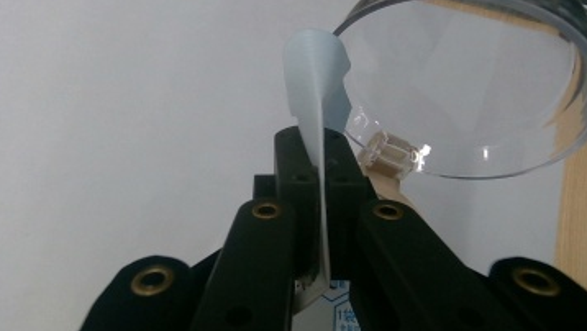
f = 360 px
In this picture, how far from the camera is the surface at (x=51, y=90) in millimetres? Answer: 270 mm
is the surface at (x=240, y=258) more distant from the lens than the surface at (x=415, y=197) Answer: No
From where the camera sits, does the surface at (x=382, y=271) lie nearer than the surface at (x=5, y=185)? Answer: Yes
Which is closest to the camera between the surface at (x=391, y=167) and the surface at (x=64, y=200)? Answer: The surface at (x=391, y=167)
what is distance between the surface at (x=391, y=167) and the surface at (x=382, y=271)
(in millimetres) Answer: 88 mm
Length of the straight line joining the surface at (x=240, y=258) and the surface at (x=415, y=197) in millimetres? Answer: 215 mm
